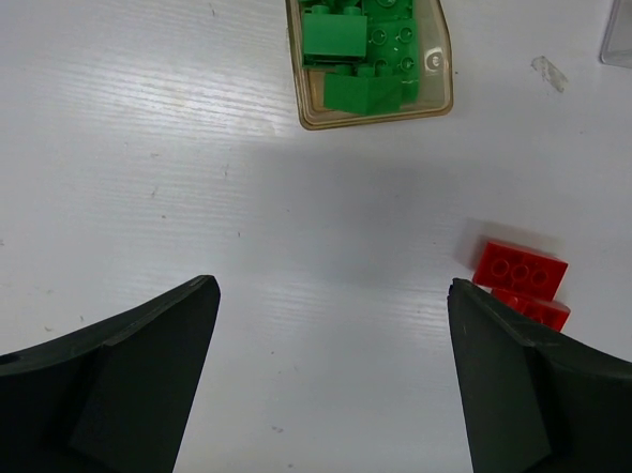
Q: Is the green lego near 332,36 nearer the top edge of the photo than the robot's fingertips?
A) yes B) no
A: A
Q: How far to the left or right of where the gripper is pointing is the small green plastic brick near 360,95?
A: right: 1.4 centimetres
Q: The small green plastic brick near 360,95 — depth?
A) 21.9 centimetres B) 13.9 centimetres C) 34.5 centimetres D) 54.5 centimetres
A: A
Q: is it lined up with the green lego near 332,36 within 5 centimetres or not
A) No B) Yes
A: B
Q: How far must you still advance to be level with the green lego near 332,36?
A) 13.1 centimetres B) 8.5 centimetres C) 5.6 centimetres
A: A
